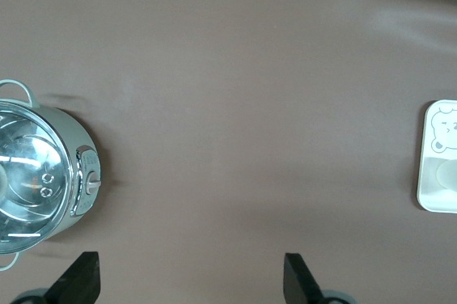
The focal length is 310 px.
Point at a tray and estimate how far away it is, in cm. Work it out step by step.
Position in the image: (438, 196)
Edges: (442, 100), (442, 212)
Span in the image = 212 - 100 = 112 px
Actual span ≈ 22.2 cm
Depth = focal length * actual span / span in the image = 310 * 22.2 / 112 = 61.4 cm
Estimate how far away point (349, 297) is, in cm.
63.5
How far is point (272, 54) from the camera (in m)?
0.613
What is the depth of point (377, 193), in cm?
62.6
